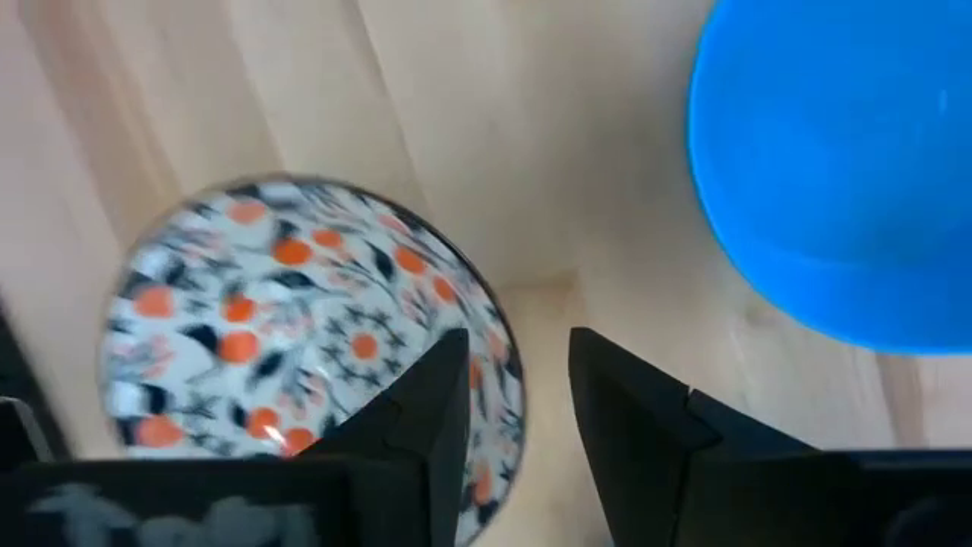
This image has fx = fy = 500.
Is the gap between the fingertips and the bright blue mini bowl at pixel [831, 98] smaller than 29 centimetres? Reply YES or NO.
YES

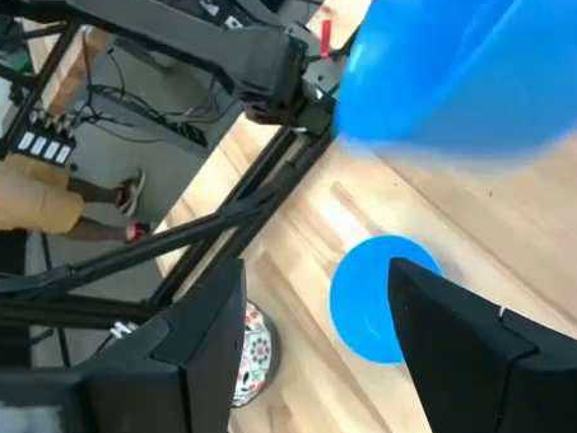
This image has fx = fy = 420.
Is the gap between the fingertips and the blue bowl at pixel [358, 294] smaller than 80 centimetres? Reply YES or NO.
YES

